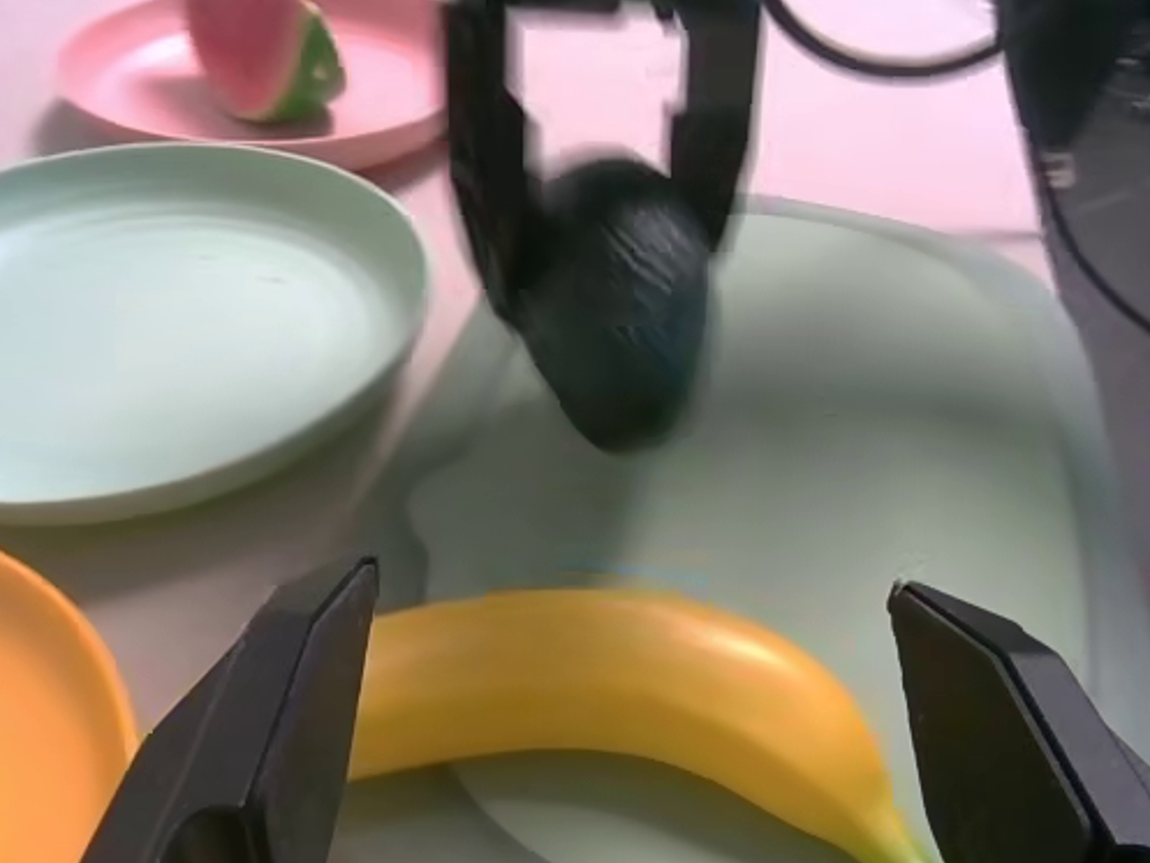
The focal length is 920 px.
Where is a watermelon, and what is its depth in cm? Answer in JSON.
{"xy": [264, 54], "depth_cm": 36.7}
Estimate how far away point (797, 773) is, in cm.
17.4
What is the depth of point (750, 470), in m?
0.27
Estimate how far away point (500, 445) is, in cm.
27.4
